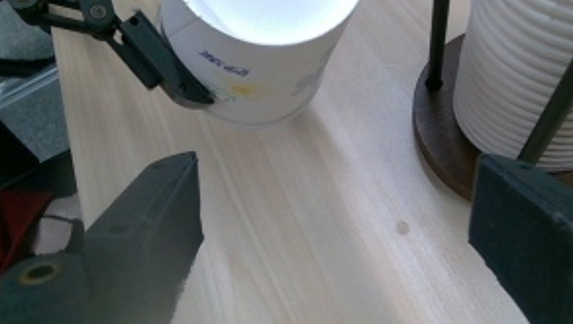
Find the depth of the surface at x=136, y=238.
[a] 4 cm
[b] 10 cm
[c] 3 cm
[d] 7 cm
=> [d] 7 cm
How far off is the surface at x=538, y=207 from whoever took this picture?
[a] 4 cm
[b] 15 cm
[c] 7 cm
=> [c] 7 cm
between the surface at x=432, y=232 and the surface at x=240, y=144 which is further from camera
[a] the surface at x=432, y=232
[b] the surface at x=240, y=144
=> [b] the surface at x=240, y=144
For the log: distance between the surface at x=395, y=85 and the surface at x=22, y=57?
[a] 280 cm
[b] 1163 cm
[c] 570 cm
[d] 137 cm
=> [d] 137 cm
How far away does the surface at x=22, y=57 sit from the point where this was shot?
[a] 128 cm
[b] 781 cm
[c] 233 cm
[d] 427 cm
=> [a] 128 cm
